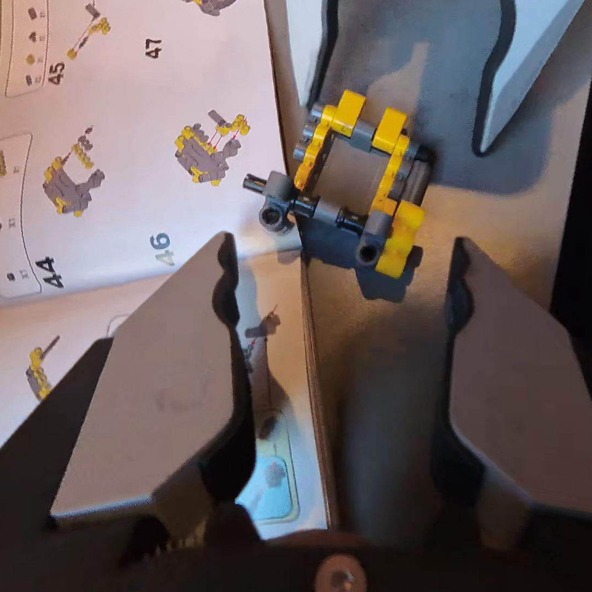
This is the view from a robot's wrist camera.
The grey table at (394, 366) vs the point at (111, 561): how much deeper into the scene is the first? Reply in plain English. From the camera, the grey table at (394, 366) is more distant than the point at (111, 561) by 8.7cm.
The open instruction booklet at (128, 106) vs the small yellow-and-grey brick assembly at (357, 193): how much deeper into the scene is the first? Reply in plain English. From the camera, the open instruction booklet at (128, 106) is more distant than the small yellow-and-grey brick assembly at (357, 193) by 2.7cm.
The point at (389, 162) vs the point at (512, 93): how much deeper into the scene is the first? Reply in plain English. From the camera, the point at (389, 162) is more distant than the point at (512, 93) by 2.3cm.
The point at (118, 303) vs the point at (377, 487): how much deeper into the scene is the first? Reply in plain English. From the camera, the point at (118, 303) is more distant than the point at (377, 487) by 2.4cm.
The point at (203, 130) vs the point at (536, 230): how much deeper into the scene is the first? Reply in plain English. From the camera, the point at (203, 130) is more distant than the point at (536, 230) by 2.8cm.
